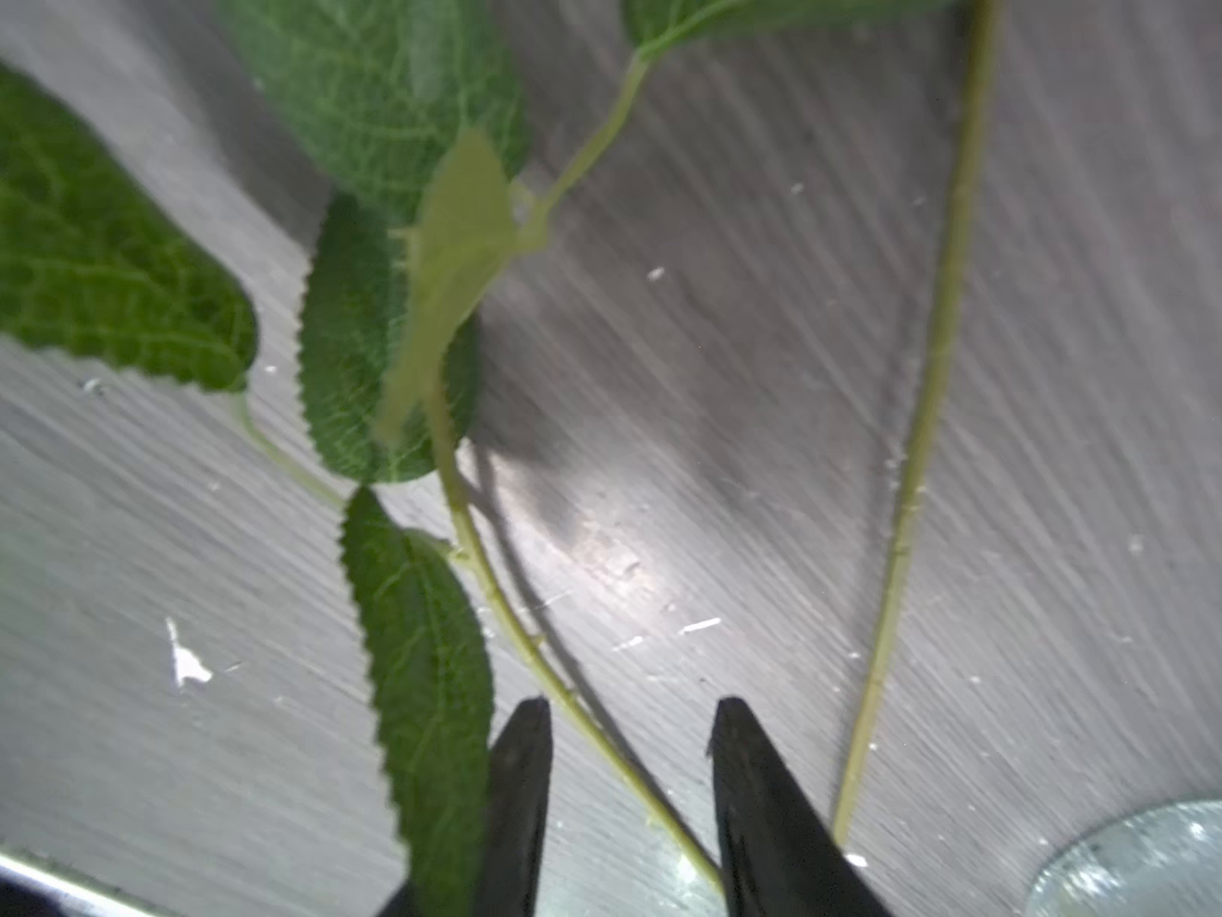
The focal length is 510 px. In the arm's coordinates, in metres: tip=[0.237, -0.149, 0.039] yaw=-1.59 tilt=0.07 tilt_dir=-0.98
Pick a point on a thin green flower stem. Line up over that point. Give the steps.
Thin green flower stem: at (956, 199)
Spot straight below the gripper: (613, 601)
Offset right in the image ≈ 0.061 m
Offset up in the image ≈ 0.084 m
Image right, in the arm's axes = (cos(yaw), sin(yaw)) = (cos(-1.59), sin(-1.59)) = (-0.019, -1.000)
Image up, in the arm's axes = (-sin(yaw), cos(yaw)) = (1.000, -0.019)
Move = offset right · image right + offset up · image up = 0.061 · (-0.019, -1.000) + 0.084 · (1.000, -0.019) = (0.083, -0.063) m
Target = tip + move = (0.237, -0.149) + (0.083, -0.063) = (0.320, -0.212) m
Length of the move = √(0.083² + (-0.063)²) = 0.104 m
Lined up before moving (within 0.02 m)? 0.104 ≥ 0.02, so no
